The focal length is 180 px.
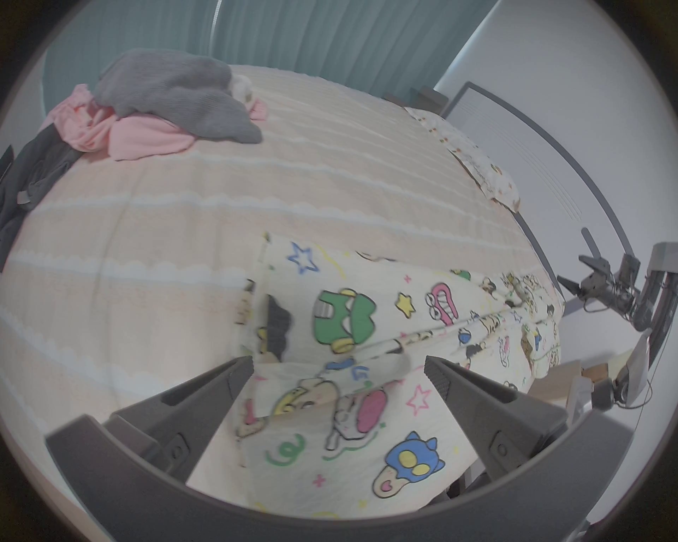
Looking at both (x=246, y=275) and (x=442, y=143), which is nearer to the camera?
(x=246, y=275)

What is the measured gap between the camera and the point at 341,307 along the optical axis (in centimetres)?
12.7

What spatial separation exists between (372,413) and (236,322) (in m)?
0.11

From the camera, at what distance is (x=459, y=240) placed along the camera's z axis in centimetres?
27.2

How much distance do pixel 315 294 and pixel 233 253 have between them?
0.07m

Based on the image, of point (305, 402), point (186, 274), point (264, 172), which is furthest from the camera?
point (264, 172)

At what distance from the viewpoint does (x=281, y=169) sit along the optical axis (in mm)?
194

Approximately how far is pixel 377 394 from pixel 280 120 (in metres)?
0.40

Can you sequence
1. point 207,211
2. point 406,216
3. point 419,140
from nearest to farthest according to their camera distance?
point 207,211, point 406,216, point 419,140

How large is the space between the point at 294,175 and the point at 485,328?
0.27 metres

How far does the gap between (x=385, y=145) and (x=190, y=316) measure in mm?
456

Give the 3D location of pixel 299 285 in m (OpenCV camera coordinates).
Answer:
(-0.026, 0.010, 0.126)

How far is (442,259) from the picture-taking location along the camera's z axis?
0.23 metres

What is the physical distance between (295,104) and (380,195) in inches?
13.00

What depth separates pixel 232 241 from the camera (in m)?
0.13

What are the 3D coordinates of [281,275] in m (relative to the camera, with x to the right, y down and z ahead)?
(-0.040, 0.003, 0.128)

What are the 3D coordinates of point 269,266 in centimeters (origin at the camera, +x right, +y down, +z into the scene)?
(-5.0, -0.3, 13.0)

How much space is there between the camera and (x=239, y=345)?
103 mm

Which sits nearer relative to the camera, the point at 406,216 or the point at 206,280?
the point at 206,280

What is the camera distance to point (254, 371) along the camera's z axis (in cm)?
9.3

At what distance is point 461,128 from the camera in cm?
87.8

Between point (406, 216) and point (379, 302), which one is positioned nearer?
point (379, 302)

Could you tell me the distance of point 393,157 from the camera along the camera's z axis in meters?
0.33
